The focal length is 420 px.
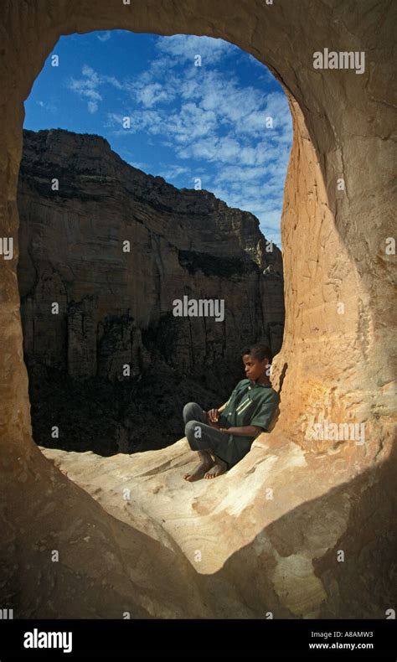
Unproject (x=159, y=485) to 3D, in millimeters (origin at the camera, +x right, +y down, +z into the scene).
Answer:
(-377, 1496, 4027)

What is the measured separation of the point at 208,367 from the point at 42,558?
2861 centimetres

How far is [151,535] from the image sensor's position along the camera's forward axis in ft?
9.51

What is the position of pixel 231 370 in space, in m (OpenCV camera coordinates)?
(2.47, 2.97, 31.02)

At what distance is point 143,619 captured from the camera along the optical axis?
2129 millimetres

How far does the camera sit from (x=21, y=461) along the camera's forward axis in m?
2.39

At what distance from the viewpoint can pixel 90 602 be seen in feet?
6.88

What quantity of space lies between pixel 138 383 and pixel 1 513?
24128 millimetres

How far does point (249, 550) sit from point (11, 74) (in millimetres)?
3266

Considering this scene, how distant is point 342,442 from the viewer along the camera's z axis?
2.91m

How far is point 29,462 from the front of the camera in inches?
96.6

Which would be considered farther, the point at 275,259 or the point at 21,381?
the point at 275,259

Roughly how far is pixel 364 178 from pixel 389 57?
82 cm

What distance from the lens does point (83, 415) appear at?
22.3m

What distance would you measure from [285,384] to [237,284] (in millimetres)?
29595

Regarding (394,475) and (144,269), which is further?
(144,269)

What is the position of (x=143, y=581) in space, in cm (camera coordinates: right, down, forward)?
(-31, 143, 237)

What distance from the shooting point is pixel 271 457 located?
11.3 ft

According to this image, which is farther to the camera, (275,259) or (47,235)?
(275,259)

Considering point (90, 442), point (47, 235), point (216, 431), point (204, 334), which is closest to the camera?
point (216, 431)

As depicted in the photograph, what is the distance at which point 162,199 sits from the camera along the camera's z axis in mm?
36406

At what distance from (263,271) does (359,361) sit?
32.4 m

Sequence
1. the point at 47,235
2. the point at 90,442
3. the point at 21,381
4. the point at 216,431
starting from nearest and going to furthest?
the point at 21,381 < the point at 216,431 < the point at 90,442 < the point at 47,235
